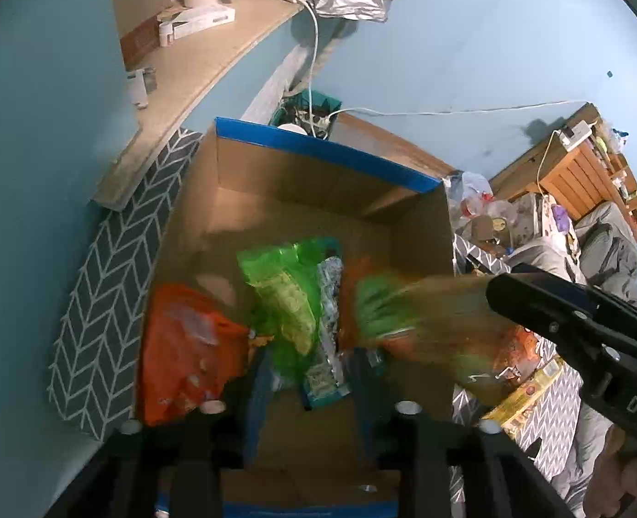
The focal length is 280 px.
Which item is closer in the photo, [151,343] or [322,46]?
[151,343]

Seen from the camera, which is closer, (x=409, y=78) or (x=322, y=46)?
(x=322, y=46)

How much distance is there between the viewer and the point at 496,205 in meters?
1.09

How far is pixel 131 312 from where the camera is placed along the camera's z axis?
22.7 cm

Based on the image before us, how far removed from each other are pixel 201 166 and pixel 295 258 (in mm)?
109

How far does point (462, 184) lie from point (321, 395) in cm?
134.8

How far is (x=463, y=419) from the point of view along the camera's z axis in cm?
28.6

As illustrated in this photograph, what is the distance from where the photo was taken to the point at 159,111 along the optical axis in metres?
0.27

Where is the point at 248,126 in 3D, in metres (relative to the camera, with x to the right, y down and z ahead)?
(-0.055, -0.107, 0.202)

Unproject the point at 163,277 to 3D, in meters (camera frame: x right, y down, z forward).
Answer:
(-0.100, 0.011, 0.162)

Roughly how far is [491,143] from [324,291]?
1.36 metres

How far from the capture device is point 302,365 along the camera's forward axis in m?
0.21

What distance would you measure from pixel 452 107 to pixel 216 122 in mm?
1237

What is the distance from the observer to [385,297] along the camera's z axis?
201 mm

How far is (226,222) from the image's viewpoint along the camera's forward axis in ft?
0.92

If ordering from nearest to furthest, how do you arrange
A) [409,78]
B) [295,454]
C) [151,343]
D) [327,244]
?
[151,343] → [295,454] → [327,244] → [409,78]

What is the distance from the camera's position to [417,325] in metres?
0.17

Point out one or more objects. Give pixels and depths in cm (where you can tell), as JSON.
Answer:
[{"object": "orange bag", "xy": [186, 349], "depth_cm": 15.1}, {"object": "cardboard box", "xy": [323, 148], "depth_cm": 22.1}, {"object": "green snack bag", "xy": [282, 294], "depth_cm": 21.5}, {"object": "yellow packet", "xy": [526, 394], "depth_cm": 27.3}, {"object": "blue-silver packet", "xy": [325, 339]}]
